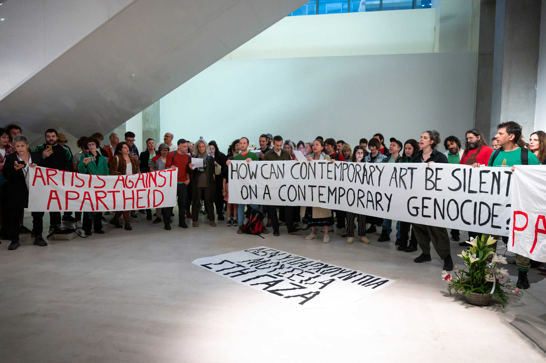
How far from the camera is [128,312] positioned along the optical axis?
323 centimetres

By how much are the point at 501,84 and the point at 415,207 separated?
5.08 m

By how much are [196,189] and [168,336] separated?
445 centimetres

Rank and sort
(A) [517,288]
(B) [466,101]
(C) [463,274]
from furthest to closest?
(B) [466,101] → (C) [463,274] → (A) [517,288]

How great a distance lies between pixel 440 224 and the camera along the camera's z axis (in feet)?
14.8

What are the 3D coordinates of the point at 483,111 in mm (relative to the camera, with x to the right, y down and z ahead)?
(5792, -1920, 10336)

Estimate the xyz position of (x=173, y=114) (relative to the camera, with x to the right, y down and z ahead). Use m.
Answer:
(-3.33, -2.25, 12.59)

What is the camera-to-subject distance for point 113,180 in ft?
20.0

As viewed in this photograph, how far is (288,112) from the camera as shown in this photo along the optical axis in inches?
462

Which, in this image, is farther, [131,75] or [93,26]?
[131,75]

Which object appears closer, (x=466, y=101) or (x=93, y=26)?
(x=93, y=26)

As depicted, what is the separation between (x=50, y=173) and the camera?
5.66 m

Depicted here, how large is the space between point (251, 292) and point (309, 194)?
257 centimetres

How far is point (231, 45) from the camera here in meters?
8.26

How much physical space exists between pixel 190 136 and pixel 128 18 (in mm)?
6298

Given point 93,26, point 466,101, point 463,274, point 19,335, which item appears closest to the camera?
point 19,335

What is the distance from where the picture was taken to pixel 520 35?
791 centimetres

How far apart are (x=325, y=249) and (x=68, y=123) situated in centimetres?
656

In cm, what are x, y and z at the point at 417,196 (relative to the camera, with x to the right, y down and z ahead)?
(184, 19, 480)

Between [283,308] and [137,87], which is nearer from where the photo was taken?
[283,308]

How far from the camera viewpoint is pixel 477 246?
3.55 meters

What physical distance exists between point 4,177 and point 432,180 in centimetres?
590

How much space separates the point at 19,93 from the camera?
670 centimetres
